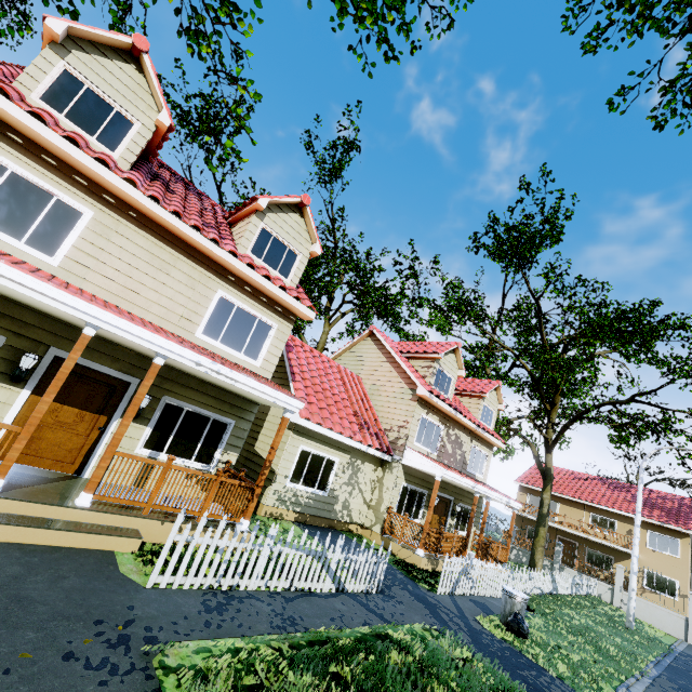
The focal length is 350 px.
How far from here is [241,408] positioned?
9641 millimetres

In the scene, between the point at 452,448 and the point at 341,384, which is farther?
the point at 452,448

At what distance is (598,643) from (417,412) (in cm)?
913

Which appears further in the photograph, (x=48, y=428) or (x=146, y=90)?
(x=146, y=90)

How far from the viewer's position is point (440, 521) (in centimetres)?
1642

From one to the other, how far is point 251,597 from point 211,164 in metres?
8.90

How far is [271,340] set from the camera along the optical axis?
10266mm

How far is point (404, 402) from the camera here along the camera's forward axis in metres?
15.5

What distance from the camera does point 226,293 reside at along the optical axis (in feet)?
30.6

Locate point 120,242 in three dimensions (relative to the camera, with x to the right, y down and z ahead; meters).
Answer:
(-5.02, -2.30, 7.71)

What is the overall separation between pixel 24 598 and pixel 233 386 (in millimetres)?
4478

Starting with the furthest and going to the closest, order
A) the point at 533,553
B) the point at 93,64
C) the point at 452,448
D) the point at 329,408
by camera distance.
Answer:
the point at 533,553, the point at 452,448, the point at 329,408, the point at 93,64

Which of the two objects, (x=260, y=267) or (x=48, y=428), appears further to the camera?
(x=260, y=267)

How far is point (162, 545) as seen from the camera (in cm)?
645

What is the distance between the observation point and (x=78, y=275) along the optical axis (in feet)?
23.6

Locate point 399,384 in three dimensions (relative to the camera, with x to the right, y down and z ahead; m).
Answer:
(2.50, 1.79, 16.17)

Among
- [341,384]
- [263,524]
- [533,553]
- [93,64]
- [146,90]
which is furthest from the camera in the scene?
[533,553]

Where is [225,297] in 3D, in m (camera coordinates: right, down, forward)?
(-3.26, -1.30, 9.34)

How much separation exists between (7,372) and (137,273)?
3054mm

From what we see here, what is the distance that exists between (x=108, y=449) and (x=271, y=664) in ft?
13.9

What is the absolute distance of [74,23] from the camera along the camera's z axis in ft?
22.7

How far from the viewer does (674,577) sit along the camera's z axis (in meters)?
27.0

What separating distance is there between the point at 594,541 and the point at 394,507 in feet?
92.8
